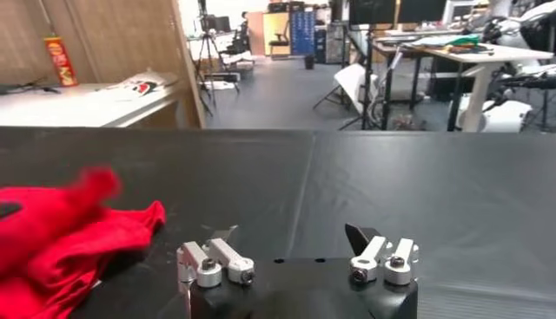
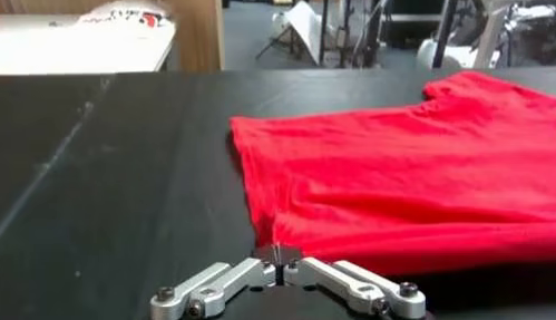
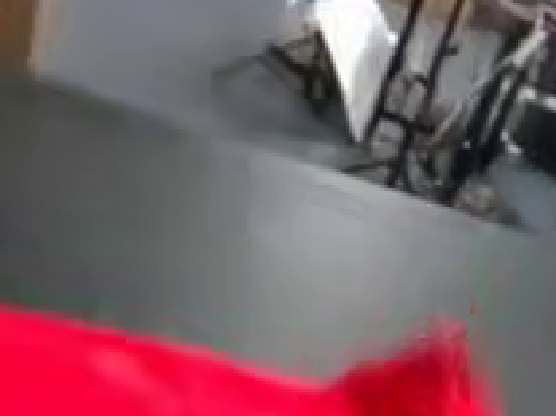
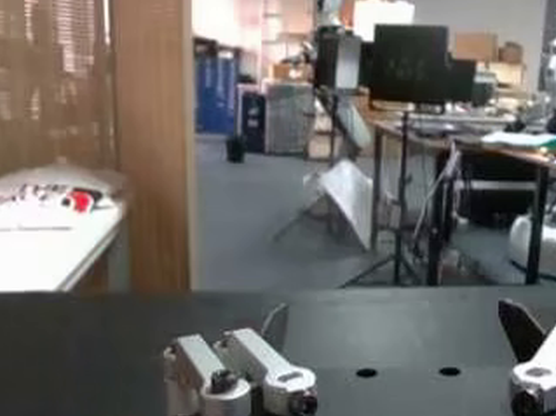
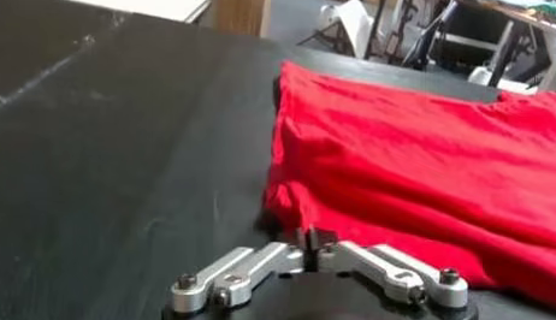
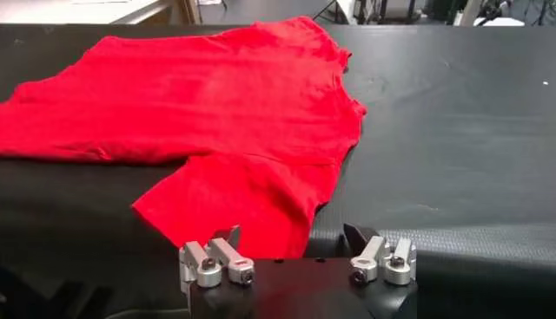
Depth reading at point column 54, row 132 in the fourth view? 142.2cm
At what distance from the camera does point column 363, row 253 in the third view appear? 53.0cm
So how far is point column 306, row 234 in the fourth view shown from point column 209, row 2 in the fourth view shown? 419.7cm
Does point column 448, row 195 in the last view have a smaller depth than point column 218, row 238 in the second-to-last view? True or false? False
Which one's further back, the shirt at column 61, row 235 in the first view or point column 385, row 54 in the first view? Point column 385, row 54 in the first view
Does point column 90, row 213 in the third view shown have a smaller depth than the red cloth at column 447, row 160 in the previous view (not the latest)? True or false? False
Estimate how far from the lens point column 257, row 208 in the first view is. 38.1cm
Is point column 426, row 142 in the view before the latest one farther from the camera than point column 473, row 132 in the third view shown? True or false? False
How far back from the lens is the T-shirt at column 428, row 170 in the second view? 38.1cm
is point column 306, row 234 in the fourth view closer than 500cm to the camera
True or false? True
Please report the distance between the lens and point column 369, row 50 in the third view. 340.7cm
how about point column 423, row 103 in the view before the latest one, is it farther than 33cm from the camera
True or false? True
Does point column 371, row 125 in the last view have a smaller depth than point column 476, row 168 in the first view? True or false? True
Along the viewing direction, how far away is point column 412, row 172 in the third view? 273.8cm
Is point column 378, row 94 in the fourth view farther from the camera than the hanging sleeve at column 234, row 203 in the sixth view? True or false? True
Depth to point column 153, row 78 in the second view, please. 61.2cm
